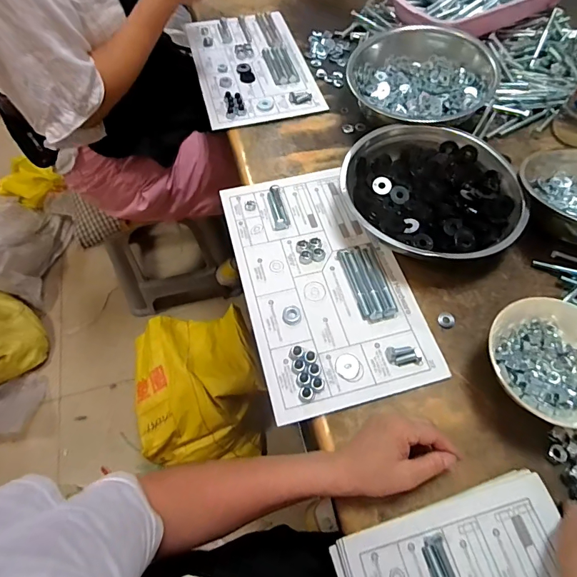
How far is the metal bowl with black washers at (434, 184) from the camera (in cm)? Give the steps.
Endpoints: (342, 192), (523, 192)
True size: about 27.0 cm
Size in the image = 523 - 342 = 181 px
Focal length: about 400 px
Depth = focal length * true size / size in the image = 400 * 27.0 / 181 = 59.7 cm
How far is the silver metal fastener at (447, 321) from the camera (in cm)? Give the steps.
Endpoints: (437, 320), (455, 320)
True size: about 2.4 cm
Size in the image = 455 - 437 = 18 px
Depth = focal length * true size / size in the image = 400 * 2.4 / 18 = 53.3 cm
